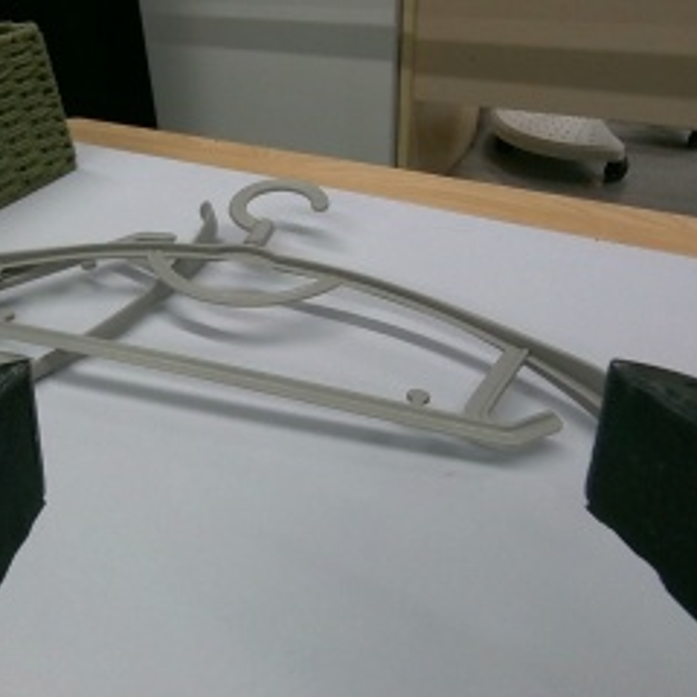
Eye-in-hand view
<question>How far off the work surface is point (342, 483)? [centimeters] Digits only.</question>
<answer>0</answer>
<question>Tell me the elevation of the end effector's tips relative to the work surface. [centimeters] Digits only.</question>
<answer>14</answer>
